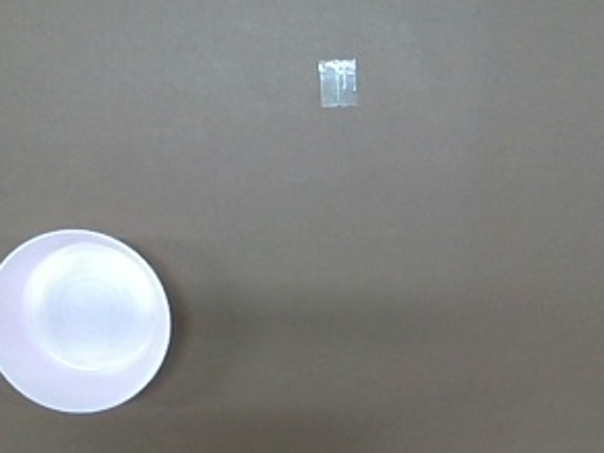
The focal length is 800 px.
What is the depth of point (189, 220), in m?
0.548
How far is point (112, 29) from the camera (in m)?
0.520
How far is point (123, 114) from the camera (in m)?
0.532
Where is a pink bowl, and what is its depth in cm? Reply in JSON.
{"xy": [79, 323], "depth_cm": 55.7}
